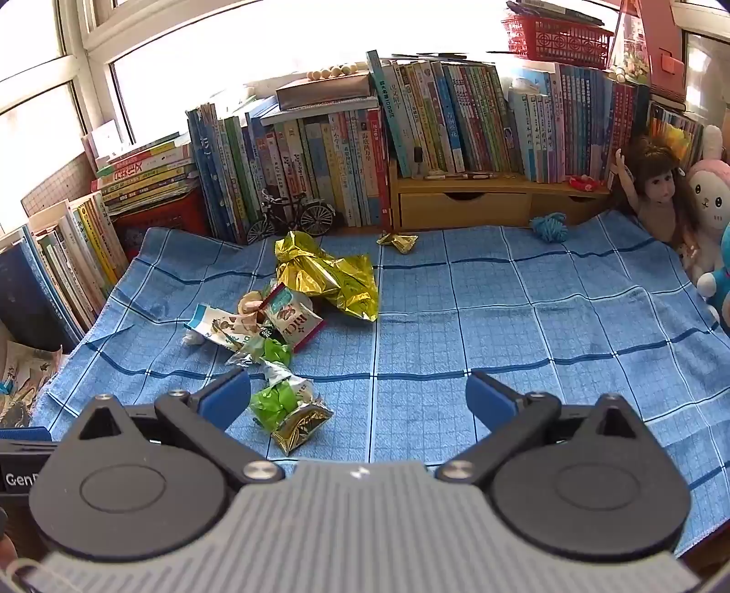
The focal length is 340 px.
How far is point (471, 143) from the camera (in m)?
0.568
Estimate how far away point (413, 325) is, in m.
0.441
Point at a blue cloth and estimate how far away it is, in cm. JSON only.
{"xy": [594, 314], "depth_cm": 40.6}
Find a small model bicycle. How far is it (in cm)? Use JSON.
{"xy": [282, 215], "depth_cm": 63.0}
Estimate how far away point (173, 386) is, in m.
0.393
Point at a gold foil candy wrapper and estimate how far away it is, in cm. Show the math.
Pixel: (346, 281)
Endpoints: (275, 255), (378, 292)
Size in the image = sqrt((378 - 275)^2 + (292 - 255)^2) = 109 px
Real size ≈ 15.2 cm
Distance = focal length * real size / size in the image = 340 * 15.2 / 109 = 47.4 cm
